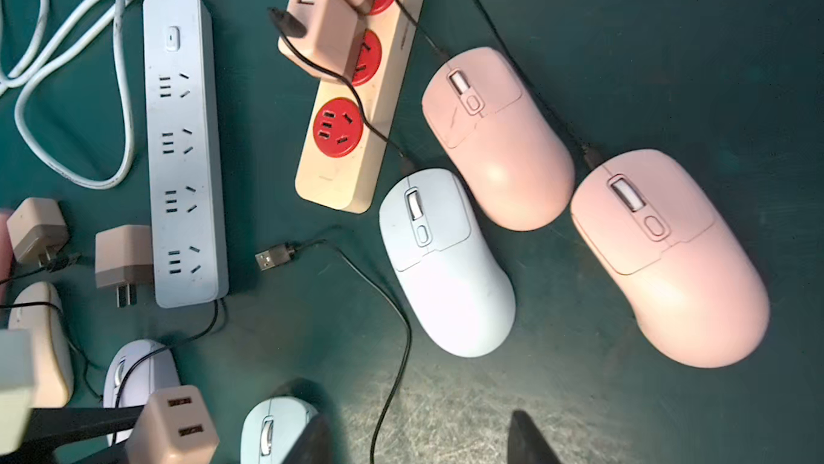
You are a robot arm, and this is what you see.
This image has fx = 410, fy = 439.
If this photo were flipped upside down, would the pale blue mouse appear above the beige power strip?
yes
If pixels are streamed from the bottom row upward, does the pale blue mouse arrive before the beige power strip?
yes
